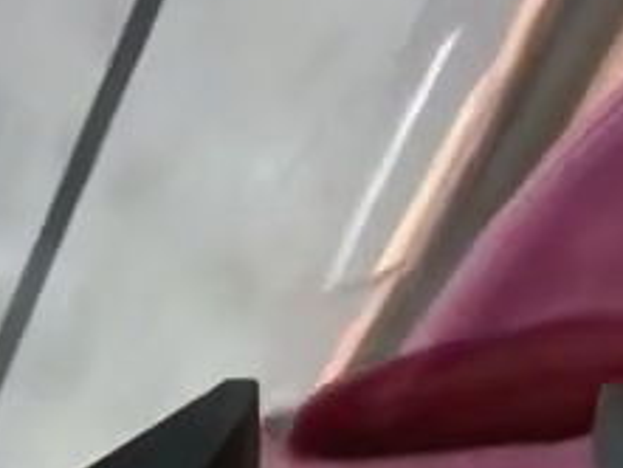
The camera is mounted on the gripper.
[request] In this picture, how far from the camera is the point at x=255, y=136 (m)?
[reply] Approximately 1.615 metres
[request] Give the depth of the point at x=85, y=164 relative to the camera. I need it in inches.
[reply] Approximately 75.2 inches
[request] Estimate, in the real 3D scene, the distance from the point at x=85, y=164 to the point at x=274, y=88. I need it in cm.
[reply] Approximately 51.9 centimetres
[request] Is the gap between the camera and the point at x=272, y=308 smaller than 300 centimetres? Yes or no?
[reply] Yes
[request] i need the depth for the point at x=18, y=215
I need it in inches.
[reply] Approximately 80.0 inches
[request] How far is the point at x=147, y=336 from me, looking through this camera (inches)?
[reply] Approximately 68.0 inches
